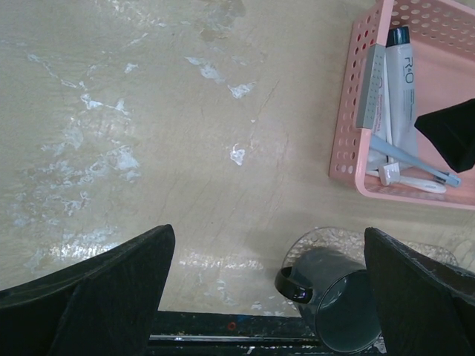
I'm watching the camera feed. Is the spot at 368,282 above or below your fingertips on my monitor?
below
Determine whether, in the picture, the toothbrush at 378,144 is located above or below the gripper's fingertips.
above
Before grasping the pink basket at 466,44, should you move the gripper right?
yes
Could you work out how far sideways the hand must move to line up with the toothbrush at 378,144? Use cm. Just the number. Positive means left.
-12.1
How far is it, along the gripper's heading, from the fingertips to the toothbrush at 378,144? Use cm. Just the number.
20.6
